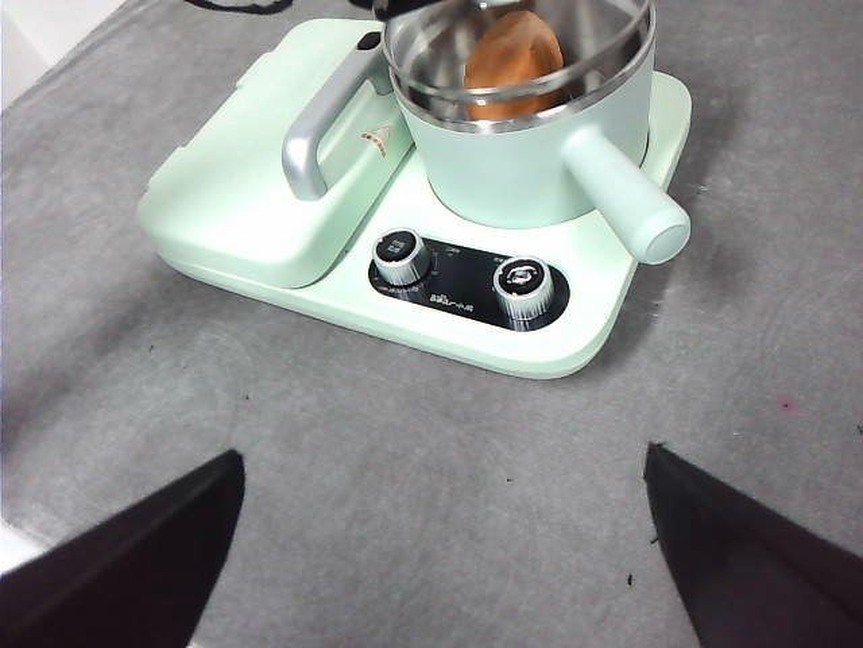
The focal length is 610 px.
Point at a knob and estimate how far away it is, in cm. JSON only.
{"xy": [402, 259], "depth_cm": 38.1}
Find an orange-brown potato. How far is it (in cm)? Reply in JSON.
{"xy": [517, 53], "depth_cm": 35.9}
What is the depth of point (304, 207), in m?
0.41
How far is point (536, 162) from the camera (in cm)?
34.3
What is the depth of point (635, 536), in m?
0.33
